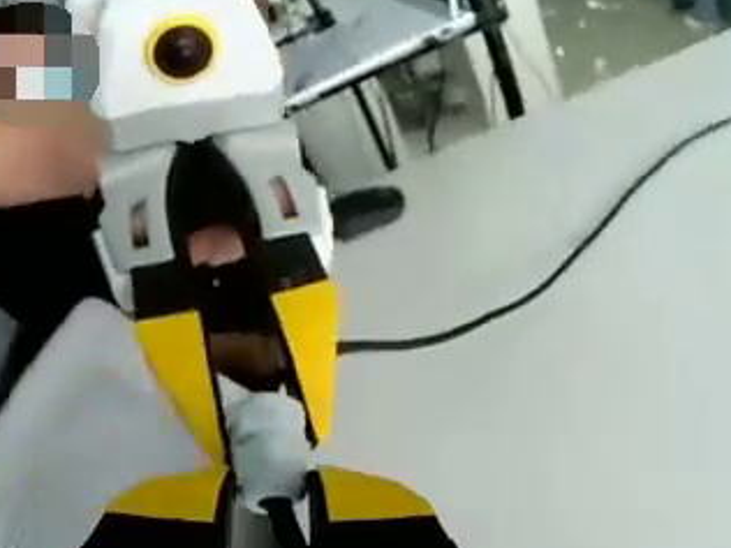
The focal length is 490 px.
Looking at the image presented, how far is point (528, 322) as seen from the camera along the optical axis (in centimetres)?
37.3

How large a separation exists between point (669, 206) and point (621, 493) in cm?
27.5

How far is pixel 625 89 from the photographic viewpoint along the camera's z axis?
58.4 cm

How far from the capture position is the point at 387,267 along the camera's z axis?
0.49m

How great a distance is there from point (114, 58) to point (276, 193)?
3.08 inches

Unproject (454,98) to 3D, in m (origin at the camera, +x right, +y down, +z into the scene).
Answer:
(0.509, -0.919, 2.492)

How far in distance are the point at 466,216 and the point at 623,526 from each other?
0.35 metres

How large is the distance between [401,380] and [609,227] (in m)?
0.23

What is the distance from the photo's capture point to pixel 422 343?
0.40 m

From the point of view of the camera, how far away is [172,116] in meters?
0.17

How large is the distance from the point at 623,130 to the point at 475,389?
1.251 feet

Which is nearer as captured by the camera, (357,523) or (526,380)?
(357,523)

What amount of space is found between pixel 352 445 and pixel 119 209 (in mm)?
245

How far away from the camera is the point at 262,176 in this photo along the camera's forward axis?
0.18 metres

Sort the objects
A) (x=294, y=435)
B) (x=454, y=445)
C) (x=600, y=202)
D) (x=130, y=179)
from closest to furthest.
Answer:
(x=294, y=435) < (x=130, y=179) < (x=454, y=445) < (x=600, y=202)

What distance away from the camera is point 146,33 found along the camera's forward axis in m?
0.15

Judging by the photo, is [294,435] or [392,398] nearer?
[294,435]

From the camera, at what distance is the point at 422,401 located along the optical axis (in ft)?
1.15

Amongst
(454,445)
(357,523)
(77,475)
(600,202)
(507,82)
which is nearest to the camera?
(357,523)

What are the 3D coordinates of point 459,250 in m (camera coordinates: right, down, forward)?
(0.091, -0.021, 0.466)

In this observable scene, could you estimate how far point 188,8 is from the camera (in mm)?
148

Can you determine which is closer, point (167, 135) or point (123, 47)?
point (123, 47)

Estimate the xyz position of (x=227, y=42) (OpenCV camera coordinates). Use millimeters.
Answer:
(-48, -85, 161)
